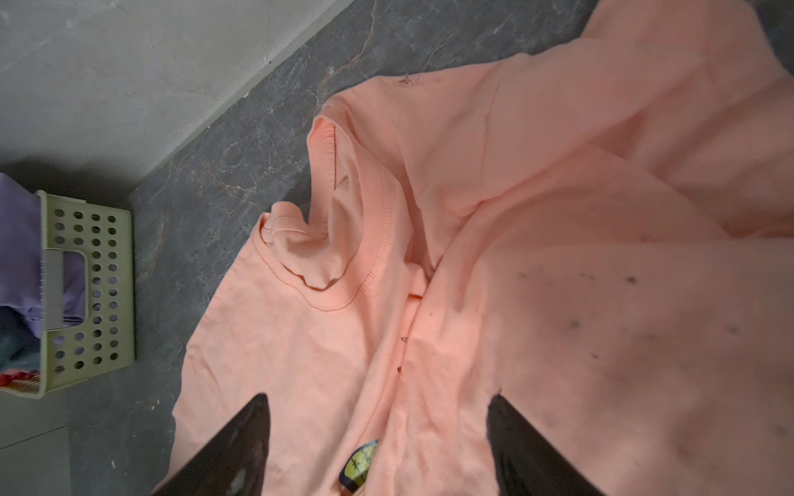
need to line the fingers up with the collar seen at (x=343, y=214), which way, left or right? Reply in plain English.
Answer: To grasp the collar seen at (x=343, y=214), the jaws have to slide left.
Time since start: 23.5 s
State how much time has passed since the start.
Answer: 23.5 seconds have passed since the start.
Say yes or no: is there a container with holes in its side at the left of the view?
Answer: Yes, a container with holes in its side is at the left.
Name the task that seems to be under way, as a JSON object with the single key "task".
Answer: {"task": "handling laundry"}
Please say distance from gripper finger tip until the pale green lattice basket seen at (x=86, y=292). Reply in plain English.
Answer: The distance separating the pale green lattice basket seen at (x=86, y=292) from the fingertips is 0.411 m.
Along the approach direction, how far is the collar seen at (x=343, y=214) past the fingertips? Reply in plain English.
Answer: Along where the gripper points, the separation between its tips and the collar seen at (x=343, y=214) is 0.146 m.
Point the gripper at the collar seen at (x=343, y=214): going by the camera picture, up or down? Reply in plain English.
Answer: Pointing the TCP at the collar seen at (x=343, y=214) means moving it in the image up.
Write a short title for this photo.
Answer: Gripper over a peach-coloured garment
